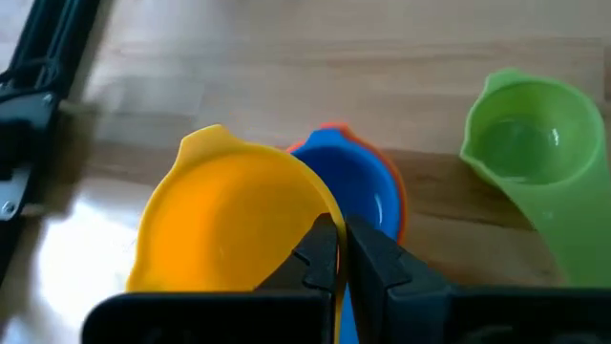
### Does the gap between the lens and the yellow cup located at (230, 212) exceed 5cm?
yep

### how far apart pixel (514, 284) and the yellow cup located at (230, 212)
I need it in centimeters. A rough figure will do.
17cm

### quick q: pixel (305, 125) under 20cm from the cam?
nope

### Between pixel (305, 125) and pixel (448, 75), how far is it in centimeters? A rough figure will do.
11cm

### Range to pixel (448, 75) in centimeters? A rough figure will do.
22cm

